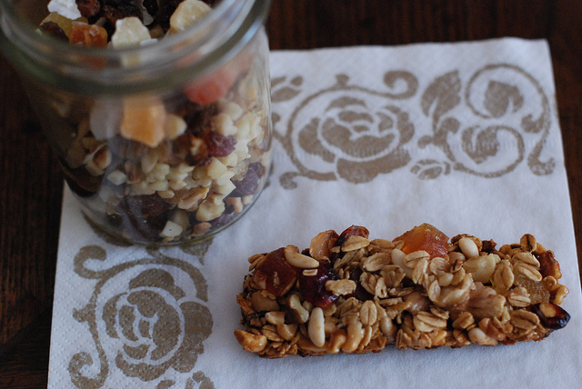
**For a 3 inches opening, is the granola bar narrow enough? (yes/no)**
Yes

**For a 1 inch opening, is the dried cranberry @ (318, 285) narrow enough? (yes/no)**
Yes

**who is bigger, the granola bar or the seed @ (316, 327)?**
granola bar

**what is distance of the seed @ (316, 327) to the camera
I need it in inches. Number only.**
11.6

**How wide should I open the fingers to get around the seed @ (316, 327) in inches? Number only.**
0.2

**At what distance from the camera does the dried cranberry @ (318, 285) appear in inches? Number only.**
11.7

